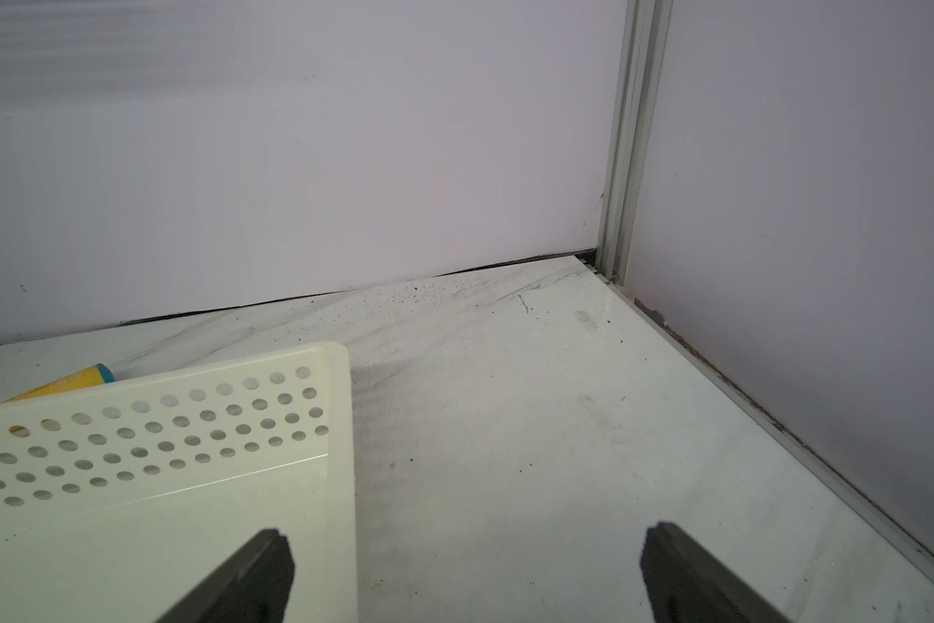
> Which way is the white perforated basket at (99,493) from the gripper, left or right?
left
> how much further does the gripper need to advance to be level with the white perforated basket at (99,493)
Measure in cm.
10.2 centimetres
